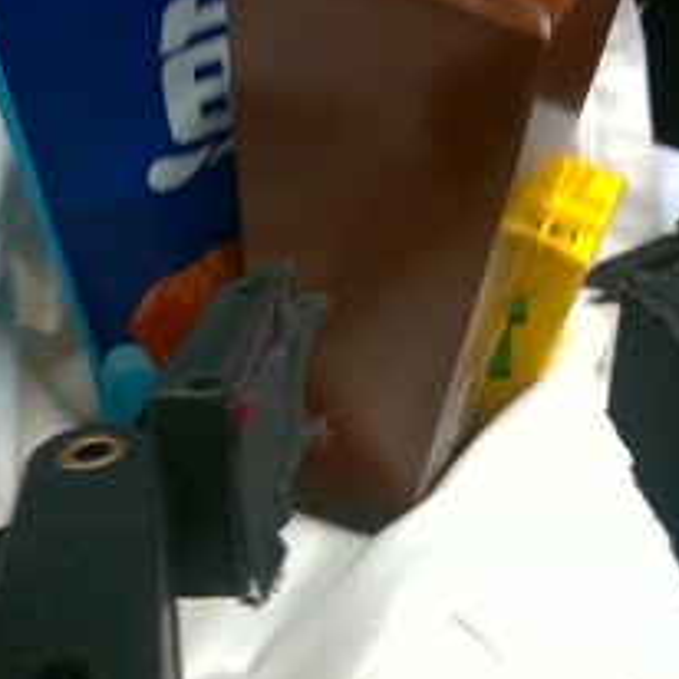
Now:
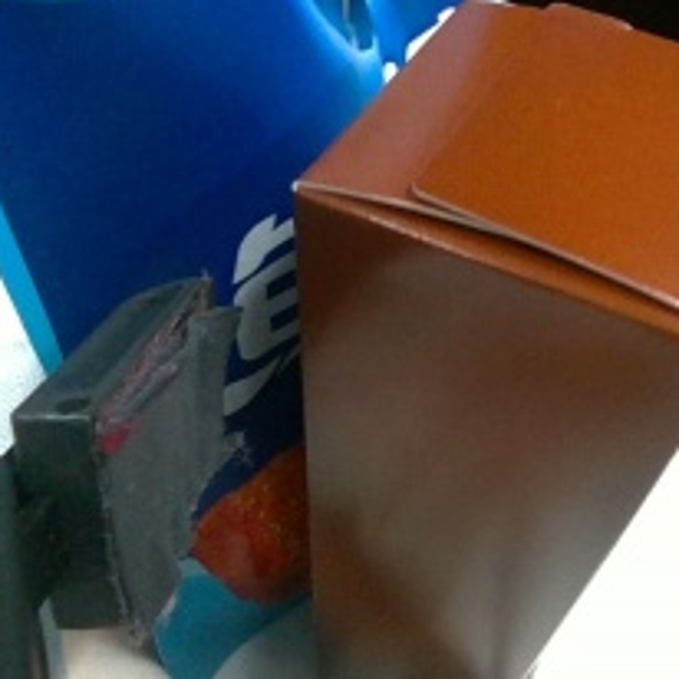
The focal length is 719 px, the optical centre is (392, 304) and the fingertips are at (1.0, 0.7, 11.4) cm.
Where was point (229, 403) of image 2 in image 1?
[161, 183]
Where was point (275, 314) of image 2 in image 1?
[204, 101]
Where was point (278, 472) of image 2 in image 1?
[215, 271]
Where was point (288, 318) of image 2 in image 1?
[218, 105]
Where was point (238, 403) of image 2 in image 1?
[170, 184]
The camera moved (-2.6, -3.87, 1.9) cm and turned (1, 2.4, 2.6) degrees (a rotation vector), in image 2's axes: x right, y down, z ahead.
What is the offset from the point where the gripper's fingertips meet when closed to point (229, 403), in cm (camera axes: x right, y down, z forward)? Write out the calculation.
In image 1: (161, 183)
Lens distortion: small
Corrected for the turn = (161, 183) rotated by (-1, -2.4, -2.6) degrees = (123, 206)
Shift in y = 206 - 403 = -197 px
Pixels from centre = 206 - 304 = -98 px
Depth = (focal length * move down - pixels from centre * move ahead) / shift = (719 * (-3.87) - (-98) * 1.9) / (-197) = (-2782.53 - (-186.2)) / (-197) = -2596.33 / (-197) = 13.2 cm
Right of the camera = (x - centre x) * depth / focal length = (229 - 392) * 13.2 / 719 = -3.0 cm
Down from the camera = (y - centre y) * depth / focal length = (403 - 304) * 13.2 / 719 = 1.8 cm
From the fingertips = (right, down, depth) - fingertips = (-3.0, 1.8, 13.2) - (1.0, 0.7, 11.4) = (-4.0, 1.1, 1.8) cm
Between the fingers? maybe
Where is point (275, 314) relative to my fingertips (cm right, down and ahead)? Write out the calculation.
In image 1: (204, 101)
Lens distortion: small
Corrected for the turn = (204, 101) rotated by (-1, -2.4, -2.6) degrees = (164, 122)
Shift in y = 122 - 314 = -192 px
Pixels from centre = 122 - 304 = -182 px
Depth = (focal length * move down - pixels from centre * move ahead) / shift = (719 * (-3.87) - (-182) * 1.9) / (-192) = (-2782.53 - (-345.8)) / (-192) = -2436.73 / (-192) = 12.7 cm
Right of the camera = (x - centre x) * depth / focal length = (275 - 392) * 12.7 / 719 = -2.1 cm
Down from the camera = (y - centre y) * depth / focal length = (314 - 304) * 12.7 / 719 = 0.2 cm
From the fingertips = (right, down, depth) - fingertips = (-2.1, 0.2, 12.7) - (1.0, 0.7, 11.4) = (-3.1, -0.5, 1.3) cm
Between the fingers? maybe
